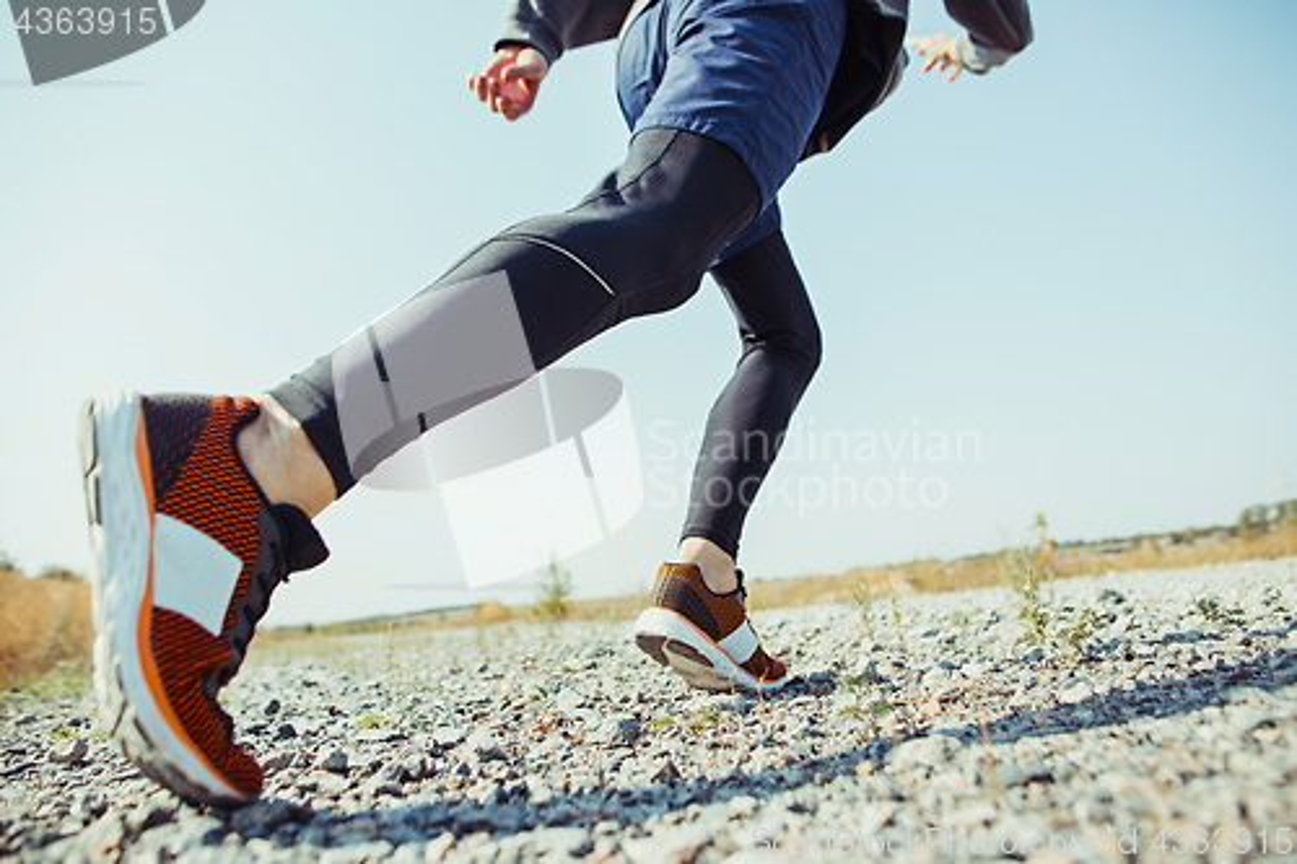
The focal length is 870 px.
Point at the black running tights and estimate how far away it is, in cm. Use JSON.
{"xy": [603, 291], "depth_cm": 68.9}
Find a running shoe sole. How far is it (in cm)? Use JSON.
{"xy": [133, 605], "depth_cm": 57.0}
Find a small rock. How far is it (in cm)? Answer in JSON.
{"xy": [924, 753], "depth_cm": 67.9}
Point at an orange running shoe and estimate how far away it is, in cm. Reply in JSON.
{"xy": [180, 579], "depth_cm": 59.7}
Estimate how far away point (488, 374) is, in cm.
66.9
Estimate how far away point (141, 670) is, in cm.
55.6
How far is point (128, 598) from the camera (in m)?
0.570
